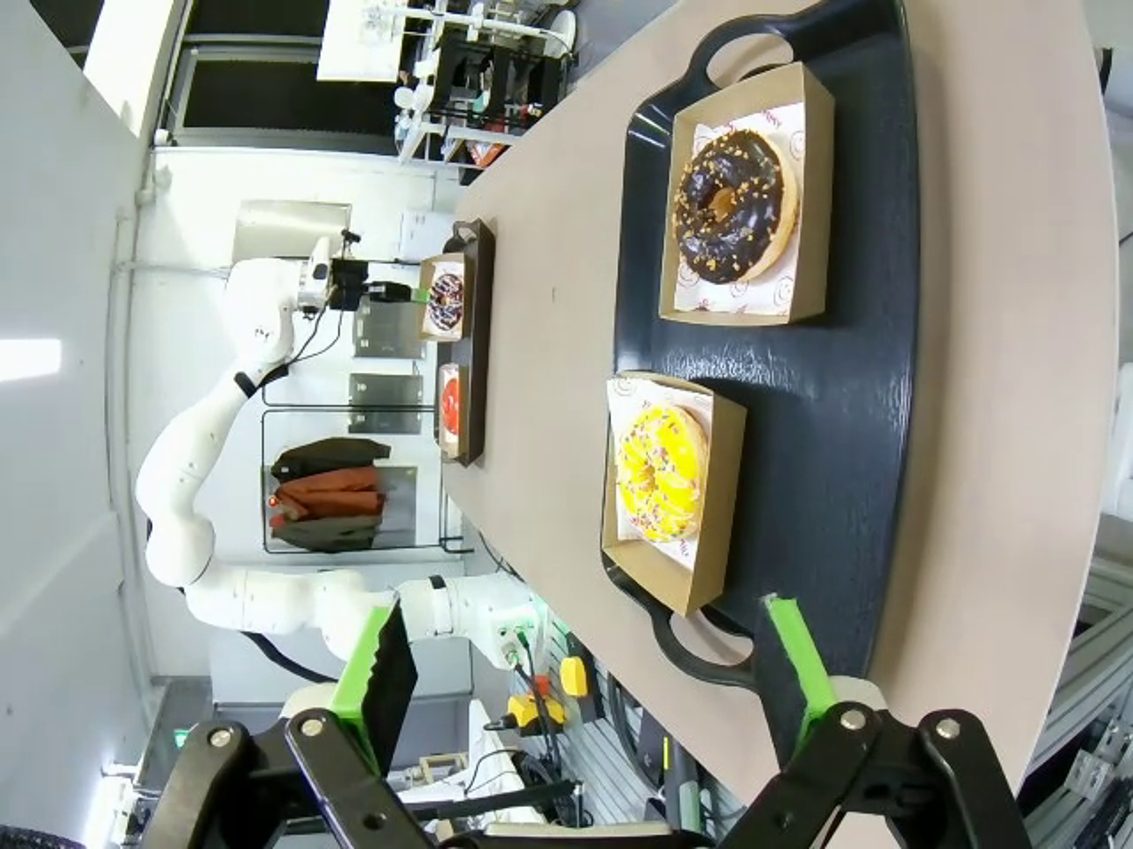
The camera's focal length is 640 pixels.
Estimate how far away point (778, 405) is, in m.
0.37
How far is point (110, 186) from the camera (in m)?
3.17
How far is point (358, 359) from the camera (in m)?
4.27
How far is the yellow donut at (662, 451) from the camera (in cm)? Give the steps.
Actual size: about 9.6 cm
Edge pixels: (652, 539), (667, 405)
Size in pixels = sqrt((667 - 652)^2 + (539 - 405)^2) = 135 px
Distance from the camera = focal length * actual size / size in pixels = 640 * 9.6 / 135 = 45.5 cm
